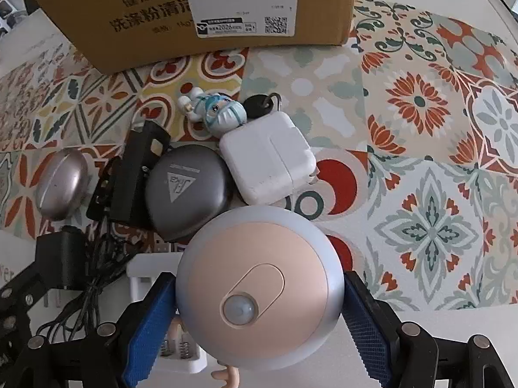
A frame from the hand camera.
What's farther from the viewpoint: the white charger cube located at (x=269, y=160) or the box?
box
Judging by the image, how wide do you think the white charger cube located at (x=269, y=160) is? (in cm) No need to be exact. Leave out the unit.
4
